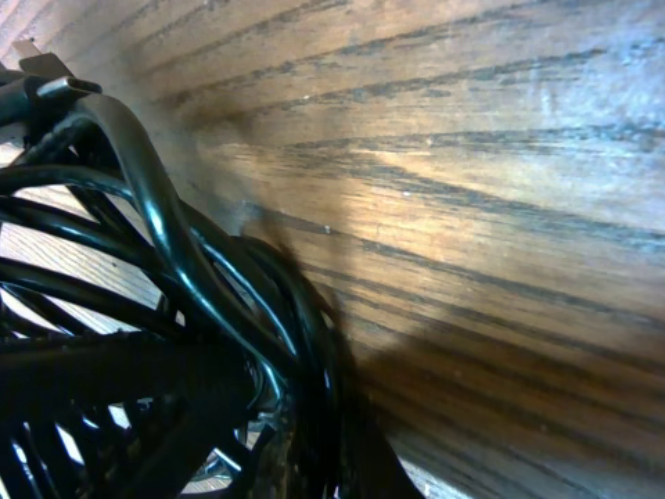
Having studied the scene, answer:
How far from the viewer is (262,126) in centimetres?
8.6

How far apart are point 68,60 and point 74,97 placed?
0.061 meters

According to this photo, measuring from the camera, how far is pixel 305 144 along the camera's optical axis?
8.0 cm

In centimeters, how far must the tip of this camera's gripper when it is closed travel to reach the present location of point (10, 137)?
9.1

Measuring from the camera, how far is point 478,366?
72 mm

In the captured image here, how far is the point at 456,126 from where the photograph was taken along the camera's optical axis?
2.39 inches

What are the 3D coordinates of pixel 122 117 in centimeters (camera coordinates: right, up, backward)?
(-3.7, 2.3, -7.8)

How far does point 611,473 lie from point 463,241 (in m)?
0.039

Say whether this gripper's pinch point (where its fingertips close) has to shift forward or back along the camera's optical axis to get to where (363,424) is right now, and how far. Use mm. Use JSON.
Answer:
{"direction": "back", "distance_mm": 21}

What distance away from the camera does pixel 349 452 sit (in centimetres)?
6.6

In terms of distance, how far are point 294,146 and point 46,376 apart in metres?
0.057

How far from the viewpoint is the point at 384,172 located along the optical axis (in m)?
0.071

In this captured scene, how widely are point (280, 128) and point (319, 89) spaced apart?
0.040 ft

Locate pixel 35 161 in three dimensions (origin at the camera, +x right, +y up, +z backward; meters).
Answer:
(-0.061, 0.018, -0.091)

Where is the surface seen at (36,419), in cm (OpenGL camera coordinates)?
(-4.7, -2.7, -7.2)

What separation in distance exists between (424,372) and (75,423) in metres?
0.060

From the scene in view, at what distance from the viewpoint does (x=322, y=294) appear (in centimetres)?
9.1

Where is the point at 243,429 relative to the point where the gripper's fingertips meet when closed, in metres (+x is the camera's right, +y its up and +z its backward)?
(-0.021, -0.006, -0.006)

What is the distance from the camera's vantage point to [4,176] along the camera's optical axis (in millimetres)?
90

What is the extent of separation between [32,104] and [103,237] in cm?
2.8

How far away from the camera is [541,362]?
64 millimetres

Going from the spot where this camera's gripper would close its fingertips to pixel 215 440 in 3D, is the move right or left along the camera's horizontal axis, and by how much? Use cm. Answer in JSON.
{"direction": "left", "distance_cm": 2.5}
